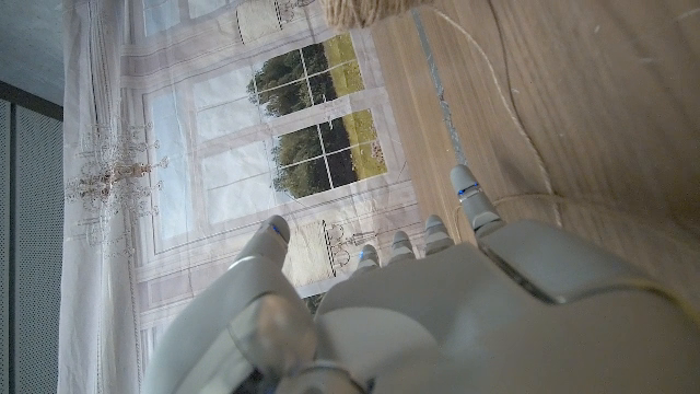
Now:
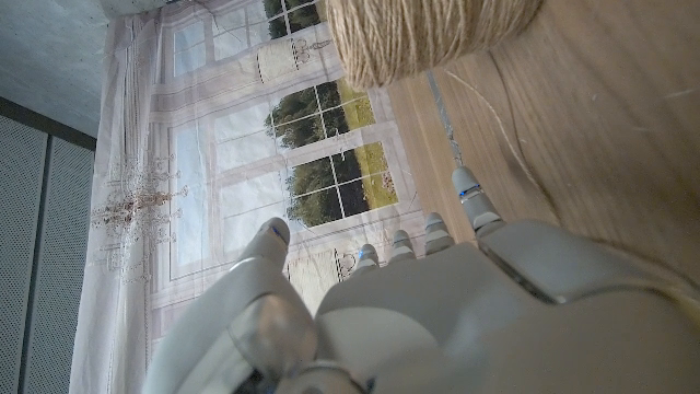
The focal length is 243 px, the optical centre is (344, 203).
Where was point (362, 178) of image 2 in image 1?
[351, 148]
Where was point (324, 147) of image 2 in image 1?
[311, 115]
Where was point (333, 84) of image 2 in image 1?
[319, 47]
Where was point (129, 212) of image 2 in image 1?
[107, 185]
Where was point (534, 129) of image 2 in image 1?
[528, 77]
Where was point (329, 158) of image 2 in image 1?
[317, 126]
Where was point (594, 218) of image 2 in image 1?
[585, 168]
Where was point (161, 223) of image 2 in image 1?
[141, 196]
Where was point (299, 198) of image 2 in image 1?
[285, 169]
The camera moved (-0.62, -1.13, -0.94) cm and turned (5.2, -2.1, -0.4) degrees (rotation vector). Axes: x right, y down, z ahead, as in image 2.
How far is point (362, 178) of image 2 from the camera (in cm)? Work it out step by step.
Same point in image 1: (351, 148)
Lens distortion: small
Without the rotation = (351, 148) rotated by (-5.2, 2.1, 0.4) degrees = (360, 171)
Parallax in y = 171 − 178 = -7 px, too small to triangulate
Depth ≈ 56.1 cm
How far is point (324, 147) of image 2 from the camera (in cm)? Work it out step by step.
Same point in image 1: (311, 115)
Lens distortion: small
Without the rotation = (311, 115) rotated by (-5.2, 2.1, 0.4) degrees = (321, 139)
Parallax in y = 139 − 147 = -8 px, too small to triangulate
Depth ≈ 59.6 cm
